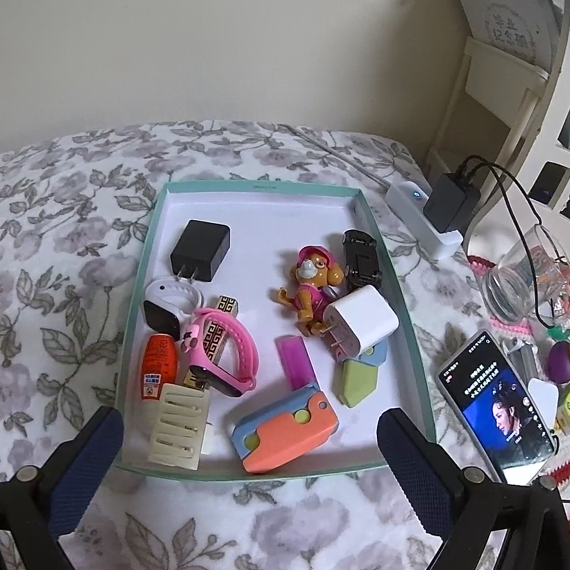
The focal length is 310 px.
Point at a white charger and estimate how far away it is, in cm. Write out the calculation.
Position in the image: (362, 322)
Opposite edges: (344, 296), (374, 345)
Apparent size = sqrt((374 - 344)**2 + (345 - 296)**2) = 57 px
Real size ~ 4.2 cm
Distance = focal length * real size / apparent size = 310 * 4.2 / 57 = 22.8 cm
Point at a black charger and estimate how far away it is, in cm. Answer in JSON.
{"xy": [201, 250], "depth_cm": 26.2}
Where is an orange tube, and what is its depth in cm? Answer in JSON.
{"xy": [158, 364], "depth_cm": 21.9}
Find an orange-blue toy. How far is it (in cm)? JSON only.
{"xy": [287, 428], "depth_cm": 19.1}
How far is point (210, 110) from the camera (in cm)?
46.6
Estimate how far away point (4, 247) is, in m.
0.31
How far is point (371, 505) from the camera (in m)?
0.19
